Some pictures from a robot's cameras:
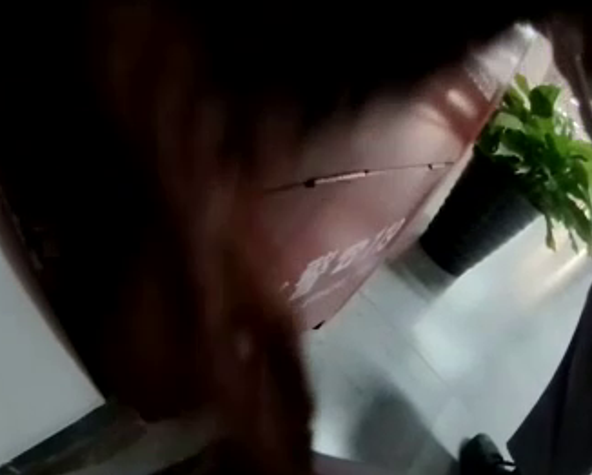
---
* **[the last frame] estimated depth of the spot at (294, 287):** 8.8 in
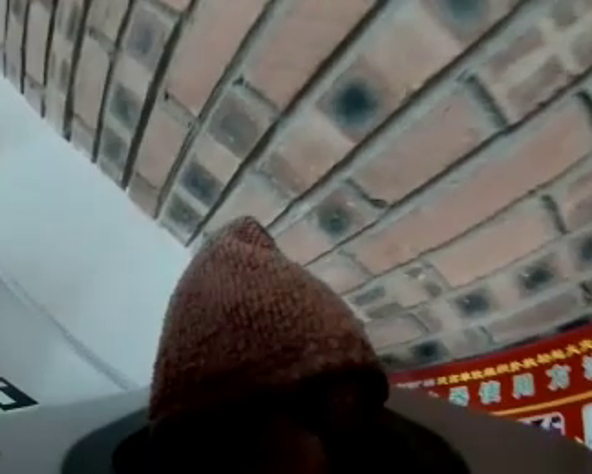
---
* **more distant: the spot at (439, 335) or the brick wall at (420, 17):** the spot at (439, 335)
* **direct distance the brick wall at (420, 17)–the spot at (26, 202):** 18.3 in
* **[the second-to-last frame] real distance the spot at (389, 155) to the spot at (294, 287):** 4.7 in
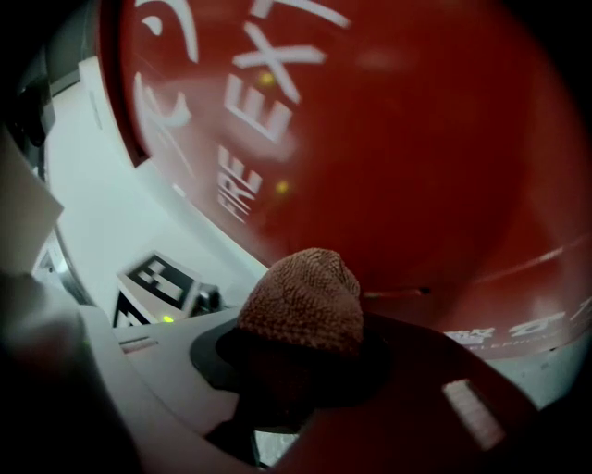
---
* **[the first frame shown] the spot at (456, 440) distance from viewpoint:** 17.9 in
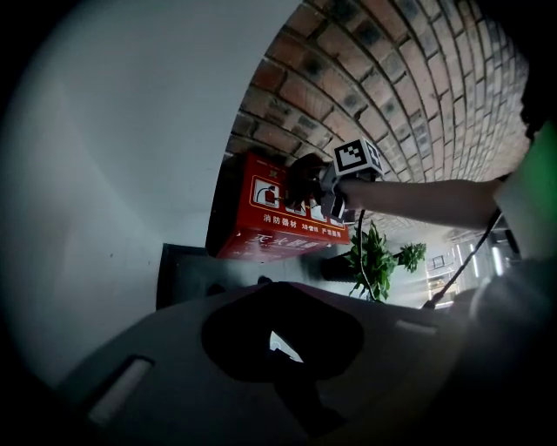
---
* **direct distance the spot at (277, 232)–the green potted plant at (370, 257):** 30.1 in
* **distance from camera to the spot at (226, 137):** 4.7 in
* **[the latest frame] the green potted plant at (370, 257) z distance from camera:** 28.2 in
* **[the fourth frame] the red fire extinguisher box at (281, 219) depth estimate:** 11.4 in
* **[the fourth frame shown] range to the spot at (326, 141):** 12.2 in
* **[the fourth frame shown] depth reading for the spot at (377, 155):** 8.1 in
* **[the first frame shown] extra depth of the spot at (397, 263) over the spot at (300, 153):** 26.6 in
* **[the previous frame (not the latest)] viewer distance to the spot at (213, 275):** 13.0 in
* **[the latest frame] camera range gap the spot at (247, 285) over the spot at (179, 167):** 24.4 in
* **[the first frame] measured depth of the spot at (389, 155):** 7.0 in
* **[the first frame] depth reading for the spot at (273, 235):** 5.7 in
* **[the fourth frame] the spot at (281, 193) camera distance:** 12.4 in
